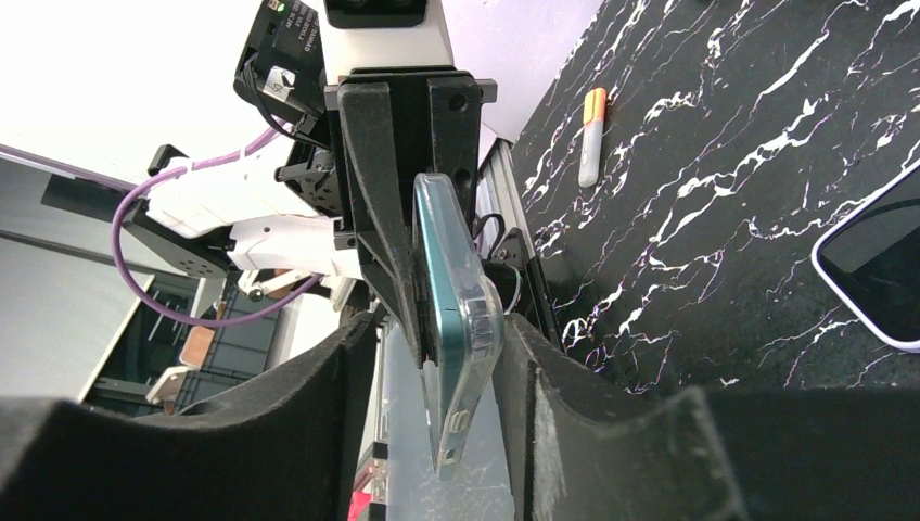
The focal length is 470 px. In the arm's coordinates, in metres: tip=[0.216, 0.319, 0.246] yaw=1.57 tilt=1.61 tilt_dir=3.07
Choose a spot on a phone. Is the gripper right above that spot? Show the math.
Phone: pixel (867, 252)
Where the gripper would land: (857, 452)
Gap right in the picture ≈ 0.062 m
Gap up in the picture ≈ 0.077 m
Picture right, in the arm's axes = (cos(yaw), sin(yaw)) = (cos(1.57), sin(1.57)) = (0.001, 1.000)
Picture up, in the arm's axes = (-sin(yaw), cos(yaw)) = (-1.000, 0.001)
Move = gap right · picture right + gap up · picture up = 0.062 · (0.001, 1.000) + 0.077 · (-1.000, 0.001) = (-0.077, 0.062) m
Target = tip + move = (0.216, 0.319) + (-0.077, 0.062) = (0.139, 0.381) m
Length of the move = √((-0.077)² + 0.062²) = 0.099 m
Lined up (within 0.02 m)? 0.099 ≥ 0.02, so no
